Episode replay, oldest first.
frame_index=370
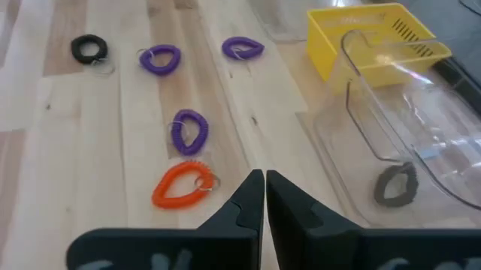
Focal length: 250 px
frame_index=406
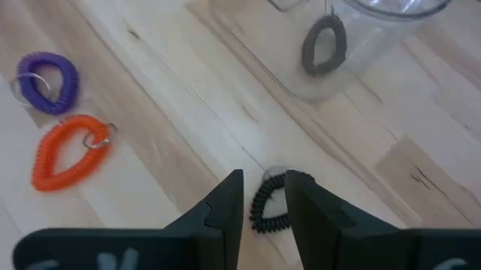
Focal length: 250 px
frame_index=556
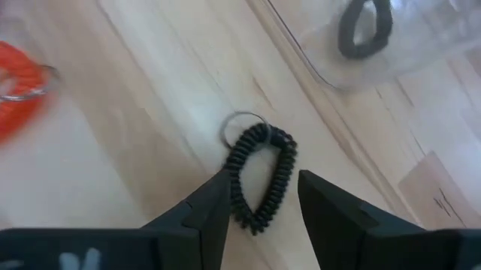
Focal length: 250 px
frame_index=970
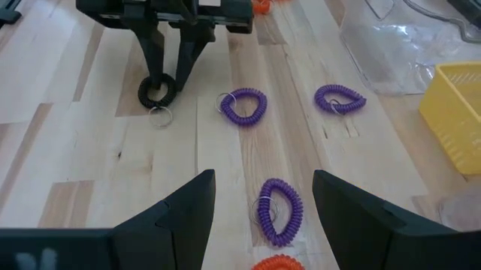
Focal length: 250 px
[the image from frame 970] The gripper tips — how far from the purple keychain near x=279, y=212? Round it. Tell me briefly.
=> approx 5 inches
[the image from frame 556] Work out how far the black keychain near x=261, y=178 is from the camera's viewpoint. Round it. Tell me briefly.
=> About 5 inches.
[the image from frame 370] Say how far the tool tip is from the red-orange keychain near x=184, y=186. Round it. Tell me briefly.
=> Looks like 6 inches.
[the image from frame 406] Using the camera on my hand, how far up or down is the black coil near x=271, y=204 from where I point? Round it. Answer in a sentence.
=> Offset is 2 inches down.
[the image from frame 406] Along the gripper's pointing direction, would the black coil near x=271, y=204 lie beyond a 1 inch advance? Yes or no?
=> yes
